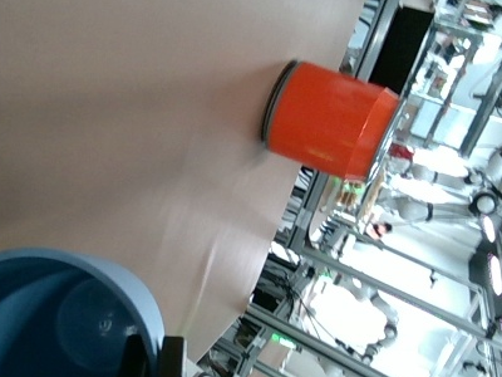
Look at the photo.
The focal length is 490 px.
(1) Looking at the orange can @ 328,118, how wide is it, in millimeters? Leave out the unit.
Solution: 201
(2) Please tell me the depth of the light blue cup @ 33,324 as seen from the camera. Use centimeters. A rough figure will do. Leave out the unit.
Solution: 20
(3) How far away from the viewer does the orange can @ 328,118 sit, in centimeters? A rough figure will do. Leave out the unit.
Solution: 82
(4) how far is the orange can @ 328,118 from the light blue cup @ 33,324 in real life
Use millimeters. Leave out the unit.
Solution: 716
